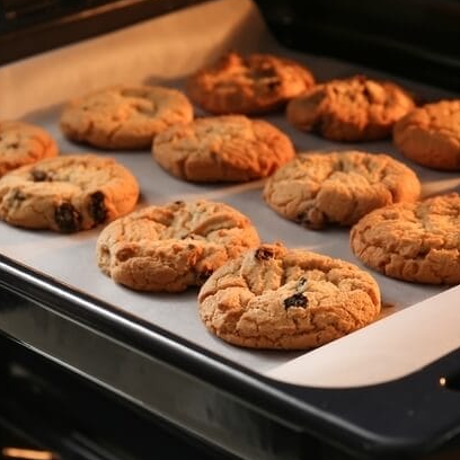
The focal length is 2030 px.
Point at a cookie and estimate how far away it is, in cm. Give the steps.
Location: (286, 300)
Endpoints: (198, 302), (379, 295)
Size in pixels = √((379 - 198)² + (302 - 295)²) = 181 px
True size ≈ 8.4 cm
Depth = focal length × true size / size in pixels = 2030 × 8.4 / 181 = 94.2 cm
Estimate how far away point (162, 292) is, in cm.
100.4
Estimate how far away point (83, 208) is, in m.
1.070
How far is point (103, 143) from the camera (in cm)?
117.5
